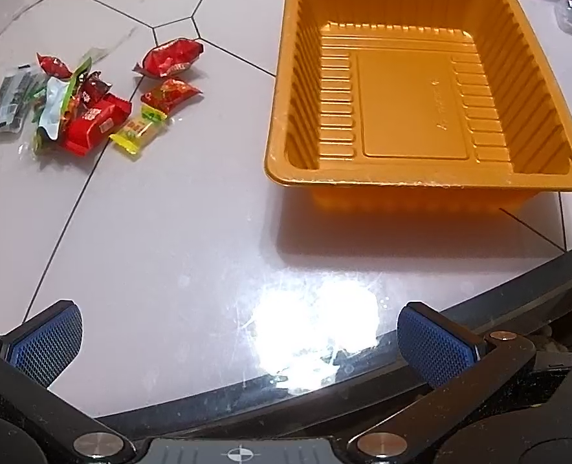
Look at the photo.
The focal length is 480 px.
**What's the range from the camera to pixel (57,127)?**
Measured from the camera, pixel (57,127) is 363 millimeters away.

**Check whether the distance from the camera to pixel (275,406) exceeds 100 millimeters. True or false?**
True.

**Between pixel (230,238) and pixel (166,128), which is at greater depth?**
Of the two, pixel (230,238) and pixel (166,128), the farther is pixel (166,128).

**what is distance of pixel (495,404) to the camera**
The depth of pixel (495,404) is 74 millimeters.

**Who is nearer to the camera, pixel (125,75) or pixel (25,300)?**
Of pixel (125,75) and pixel (25,300), the lower depth value goes to pixel (25,300).

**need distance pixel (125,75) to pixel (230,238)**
Measured point to point, pixel (125,75) and pixel (230,238) are 222 millimeters apart.

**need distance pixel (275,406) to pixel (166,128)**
The vector from pixel (275,406) to pixel (166,128) has a length of 250 millimeters.

